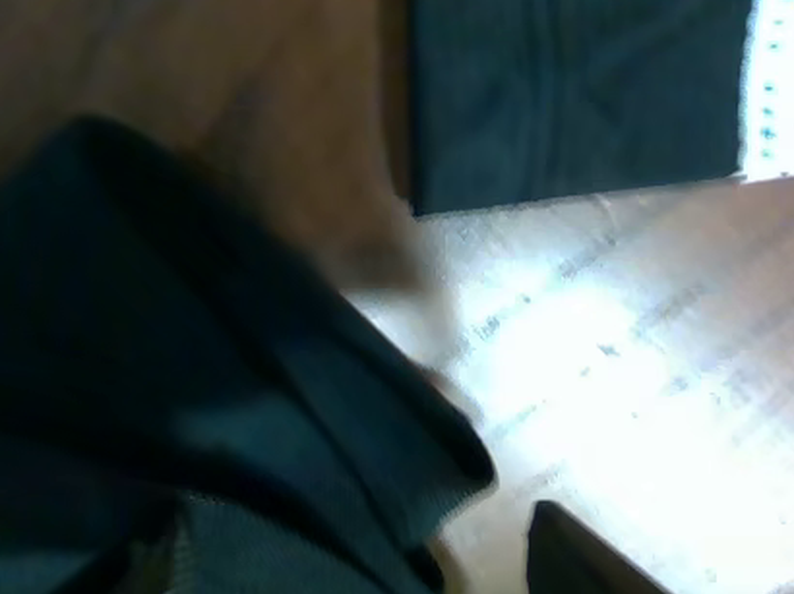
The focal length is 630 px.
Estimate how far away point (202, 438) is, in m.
0.099
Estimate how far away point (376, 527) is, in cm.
11.3
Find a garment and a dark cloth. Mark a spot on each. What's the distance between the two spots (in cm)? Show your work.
Garment: at (603, 86), depth: about 8.6 cm
Dark cloth: at (117, 391), depth: about 9.3 cm
Difference in the image plane: about 8.2 cm
Depth difference = 9.3 - 8.6 = 0.7 cm
Total distance = sqrt(difference in the image plane^2 + depth difference^2) = sqrt(8.2^2 + 0.7^2) = 8.2 cm
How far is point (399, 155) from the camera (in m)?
0.093
